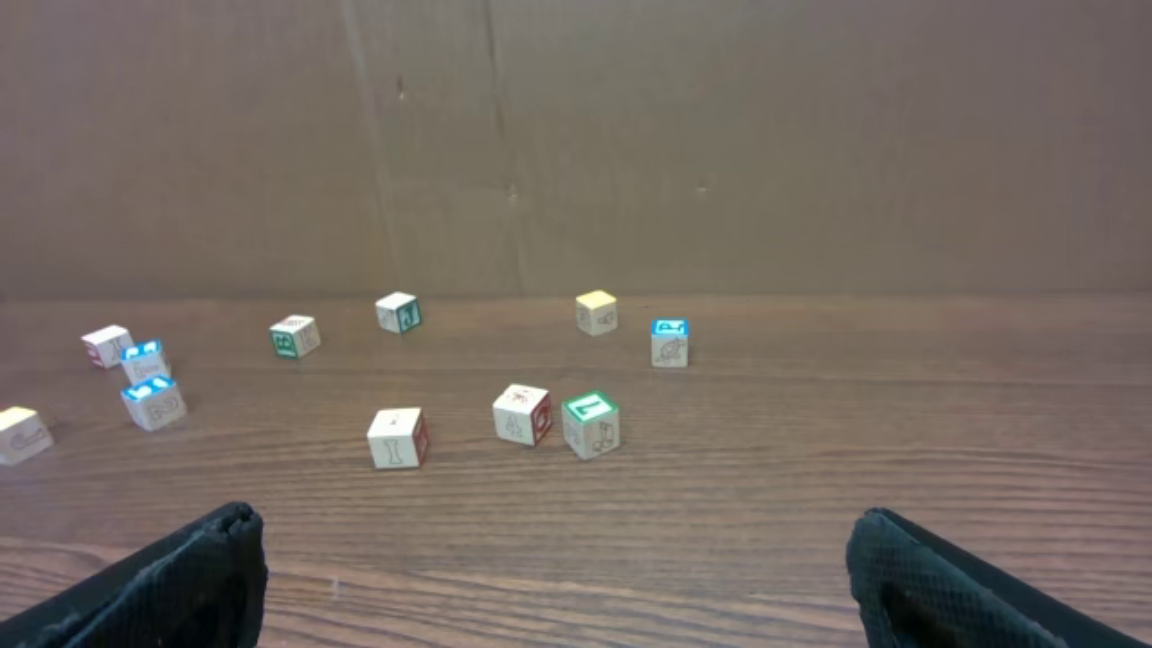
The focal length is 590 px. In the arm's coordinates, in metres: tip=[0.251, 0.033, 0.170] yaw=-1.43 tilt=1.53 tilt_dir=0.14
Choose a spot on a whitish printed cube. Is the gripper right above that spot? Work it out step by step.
Whitish printed cube: pixel (522, 407)
Going straight down, the gripper lands: below the picture
Error right in the picture ≈ -0.045 m
Error up in the picture ≈ 0.264 m
Picture right, in the arm's axes = (cos(yaw), sin(yaw)) = (cos(-1.43), sin(-1.43)) = (0.140, -0.990)
Picture up, in the arm's axes = (-sin(yaw), cos(yaw)) = (0.990, 0.140)
Move = error right * picture right + error up * picture up = -0.045 * (0.140, -0.990) + 0.264 * (0.990, 0.140) = (0.255, 0.082) m
Goal = tip + move = (0.251, 0.033) + (0.255, 0.082) = (0.506, 0.115) m
Distance to move = sqrt(0.255^2 + 0.082^2) = 0.268 m
Lined up (within 0.02 m)? 0.268 >= 0.02, so no
